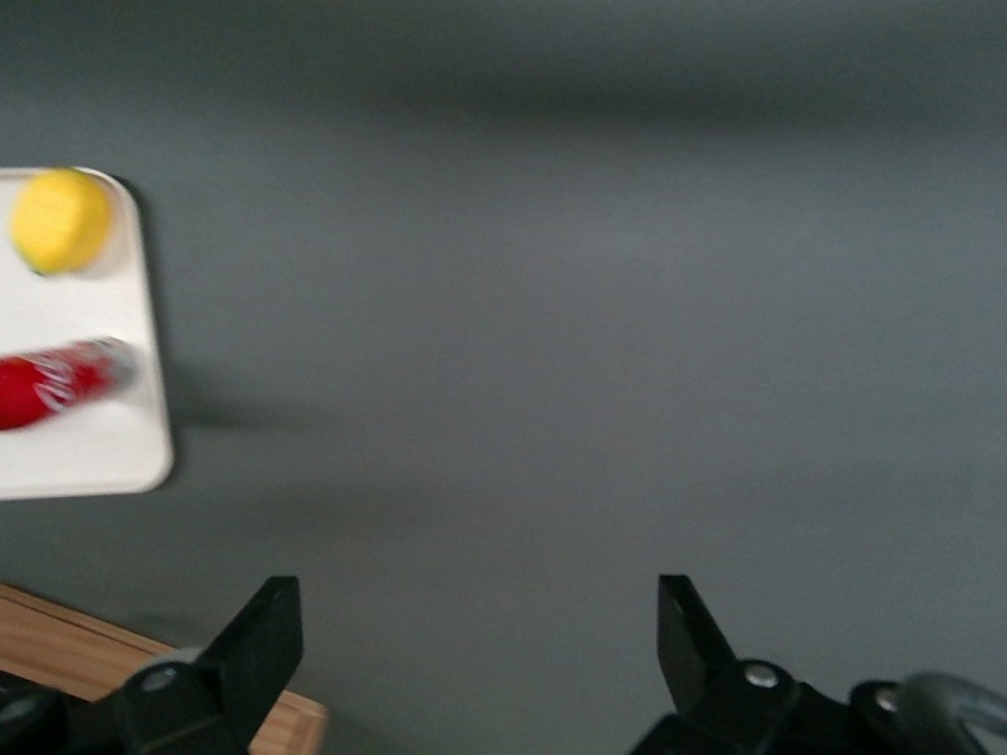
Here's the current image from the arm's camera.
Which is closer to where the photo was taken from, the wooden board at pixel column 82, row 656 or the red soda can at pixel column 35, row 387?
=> The red soda can.
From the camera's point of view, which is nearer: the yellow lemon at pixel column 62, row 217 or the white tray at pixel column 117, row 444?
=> The yellow lemon.
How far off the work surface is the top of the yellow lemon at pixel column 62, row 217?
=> 5.0 cm.
